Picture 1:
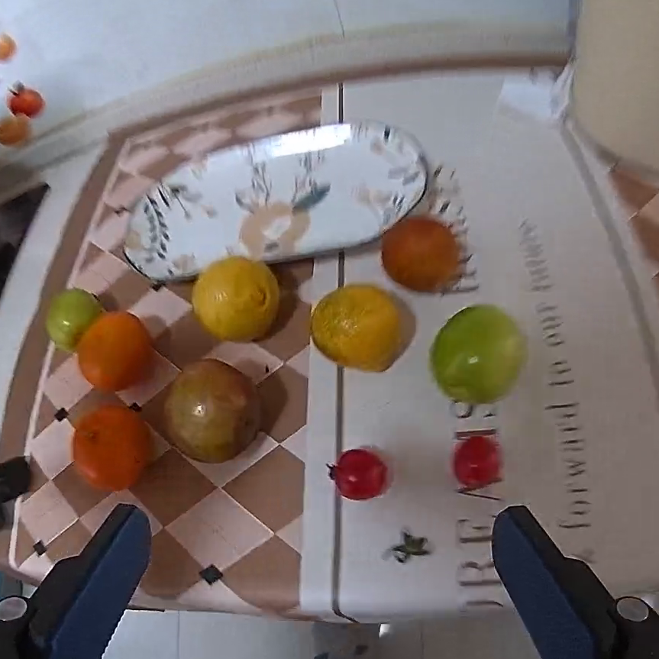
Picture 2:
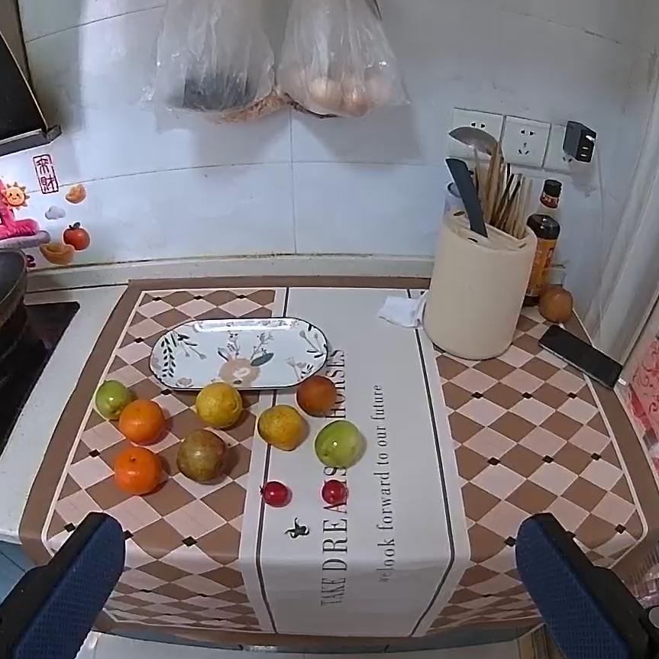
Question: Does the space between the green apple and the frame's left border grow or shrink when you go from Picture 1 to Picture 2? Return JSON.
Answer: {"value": "shrink"}

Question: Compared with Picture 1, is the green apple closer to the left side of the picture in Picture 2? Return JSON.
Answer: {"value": "yes"}

